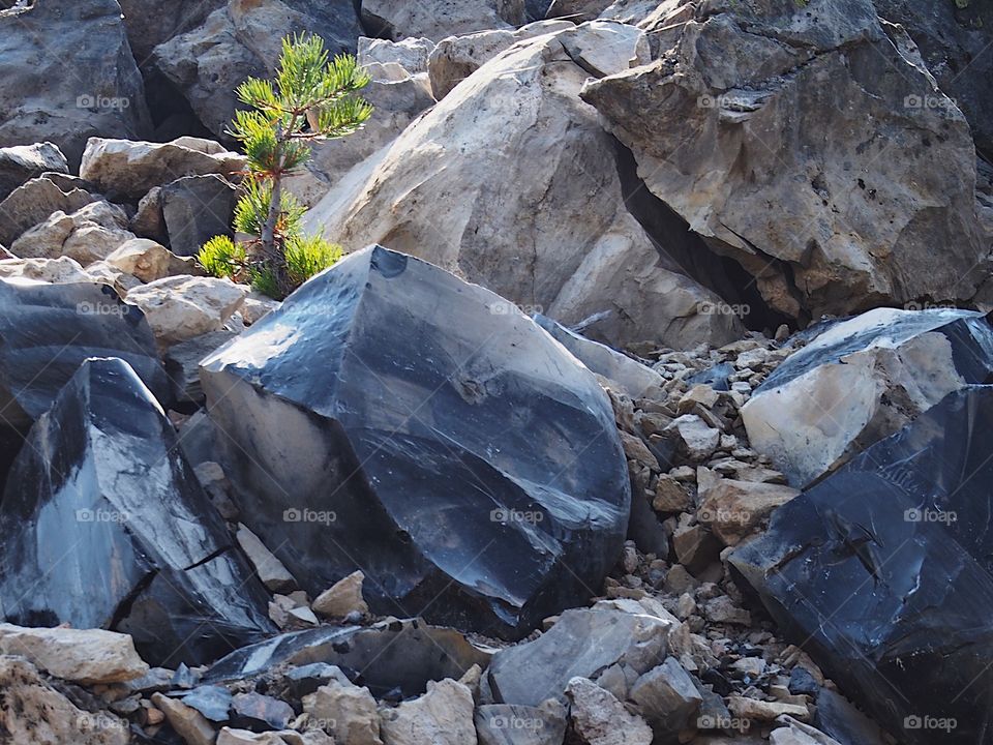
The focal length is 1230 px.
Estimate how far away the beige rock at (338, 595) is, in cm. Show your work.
Endpoints: (310, 606), (368, 606)
Real size ≈ 22.5 cm
Size in pixels = 368 - 310 = 58 px
Distance = focal length · real size / size in pixels = 1230 · 22.5 / 58 = 477.2 cm
